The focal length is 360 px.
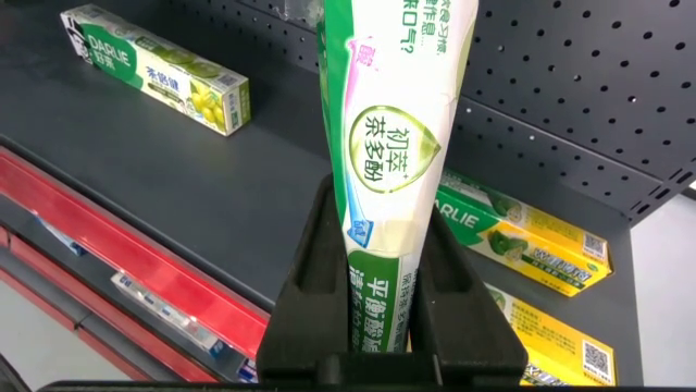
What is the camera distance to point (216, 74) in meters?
0.35

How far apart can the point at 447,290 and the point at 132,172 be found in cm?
32.7

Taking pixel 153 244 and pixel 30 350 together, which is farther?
pixel 30 350

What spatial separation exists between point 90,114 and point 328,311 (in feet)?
1.32

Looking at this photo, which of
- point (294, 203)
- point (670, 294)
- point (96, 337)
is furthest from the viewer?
point (670, 294)

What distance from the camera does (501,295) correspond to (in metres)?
0.24

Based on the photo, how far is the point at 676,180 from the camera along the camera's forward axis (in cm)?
35.0

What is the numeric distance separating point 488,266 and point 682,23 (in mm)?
242

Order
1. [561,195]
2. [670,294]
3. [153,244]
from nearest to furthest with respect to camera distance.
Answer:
[153,244] → [561,195] → [670,294]

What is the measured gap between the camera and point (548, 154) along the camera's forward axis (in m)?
0.39

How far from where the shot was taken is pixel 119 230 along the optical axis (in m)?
0.29

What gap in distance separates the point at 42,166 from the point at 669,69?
55.0 cm

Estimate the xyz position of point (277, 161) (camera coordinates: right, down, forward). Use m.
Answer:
(-0.068, -0.036, 0.357)

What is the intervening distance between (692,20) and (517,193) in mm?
190

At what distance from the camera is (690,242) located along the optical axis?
5.296 ft

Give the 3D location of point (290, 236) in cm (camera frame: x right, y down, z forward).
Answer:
(-4.6, 3.3, 30.3)

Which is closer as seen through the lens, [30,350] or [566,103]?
[566,103]

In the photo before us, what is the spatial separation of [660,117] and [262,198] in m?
0.37

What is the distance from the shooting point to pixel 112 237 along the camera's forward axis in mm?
290

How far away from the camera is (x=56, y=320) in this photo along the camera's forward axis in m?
1.08

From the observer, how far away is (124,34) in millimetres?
370

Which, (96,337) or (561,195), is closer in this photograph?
(561,195)

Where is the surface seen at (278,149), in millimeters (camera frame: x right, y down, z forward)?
(-69, -50, 369)
